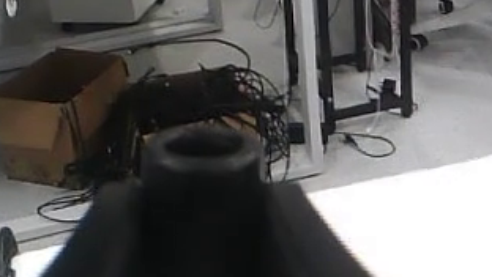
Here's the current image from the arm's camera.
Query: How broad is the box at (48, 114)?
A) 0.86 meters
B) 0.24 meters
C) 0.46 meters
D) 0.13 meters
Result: C
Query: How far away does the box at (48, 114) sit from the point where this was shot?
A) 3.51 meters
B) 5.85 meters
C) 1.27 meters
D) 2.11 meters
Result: D
